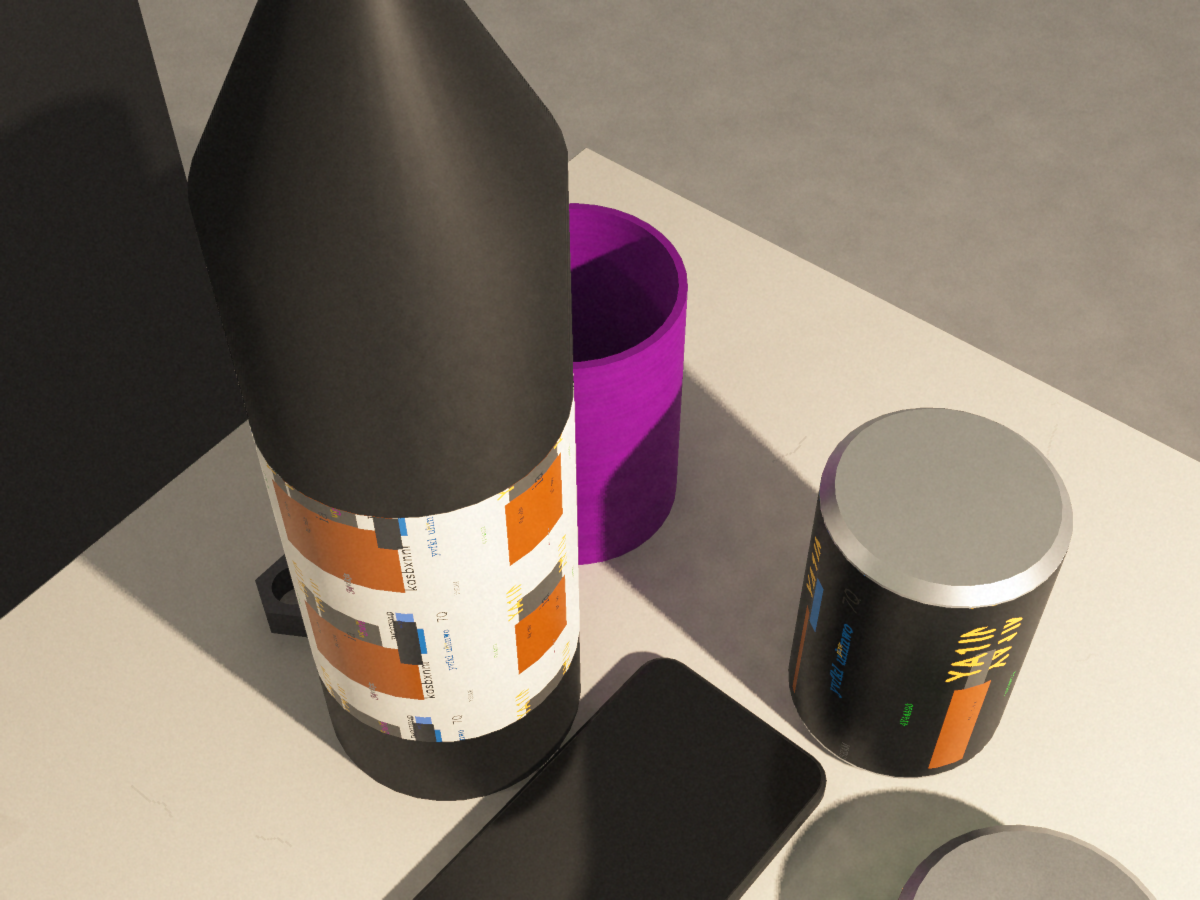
Looking at this photo, what's the depth of the can at pixel <924, 588> in metres? Tell me briefly.
Answer:
Around 0.429 meters.
How far from the camera would you say point <442, 729> is in metres? Tell me briefly.
Answer:
Point <442, 729> sits about 0.470 meters away.
Who's farther from the camera here, point <158, 569> or point <1052, 550>? Tell me briefly.
Answer:
It would be point <158, 569>.
